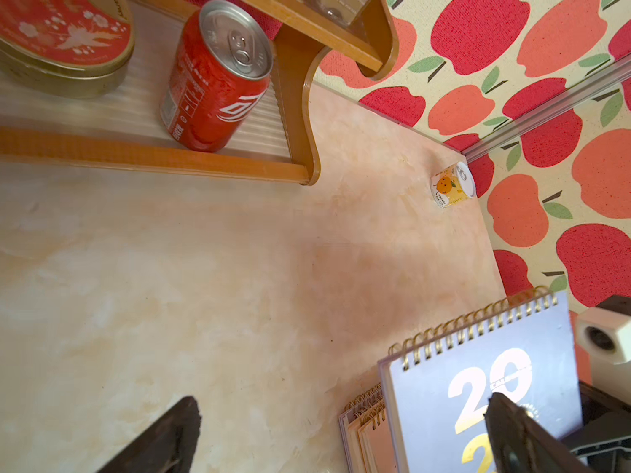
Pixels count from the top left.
<question>to get to the round red-lidded tin at 61,44, which way does the gripper go and how far on each axis
(in inches)</question>
<answer>left 7.7, then up 4.6, then forward 6.9</answer>
<question>Distance from the jaw tips to the red can along the approach axis (inches)?</question>
<answer>6.6</answer>
<question>Which way is the red can from the fingertips, left or right, and how far (inches)?</question>
<answer>left 3.1</answer>
